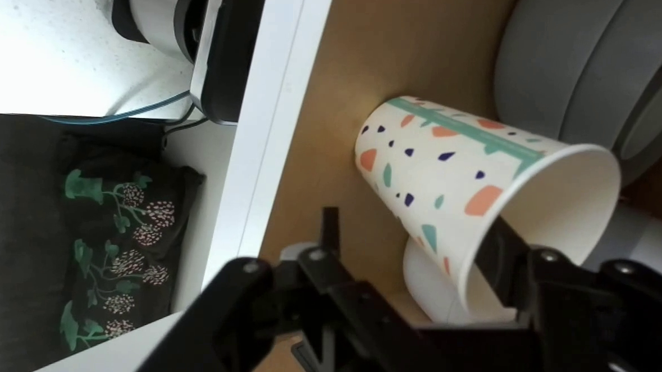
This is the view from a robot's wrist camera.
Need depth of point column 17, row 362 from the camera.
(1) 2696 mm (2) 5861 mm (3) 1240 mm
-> 3
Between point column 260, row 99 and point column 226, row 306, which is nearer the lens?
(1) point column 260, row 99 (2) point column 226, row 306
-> 2
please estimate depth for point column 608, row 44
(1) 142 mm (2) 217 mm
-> 2
